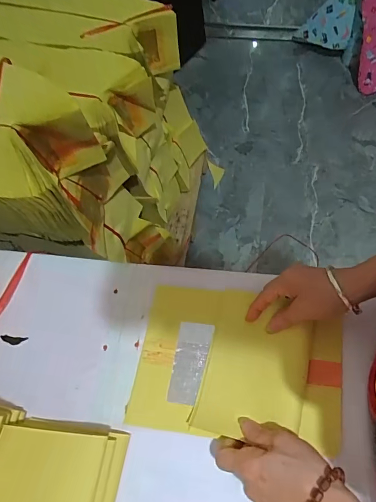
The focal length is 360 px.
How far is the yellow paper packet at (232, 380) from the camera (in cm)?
40.7
